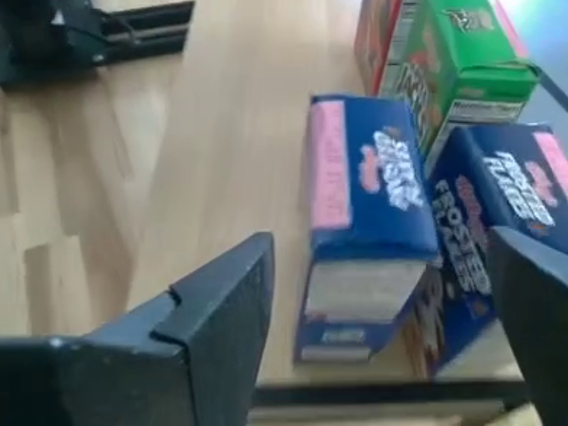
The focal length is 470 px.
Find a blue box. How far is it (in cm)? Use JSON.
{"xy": [373, 228], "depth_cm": 14.7}
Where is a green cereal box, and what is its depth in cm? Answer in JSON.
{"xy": [467, 78], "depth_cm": 20.7}
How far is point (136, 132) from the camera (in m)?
0.495
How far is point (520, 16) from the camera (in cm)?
230.1
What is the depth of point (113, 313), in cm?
38.1
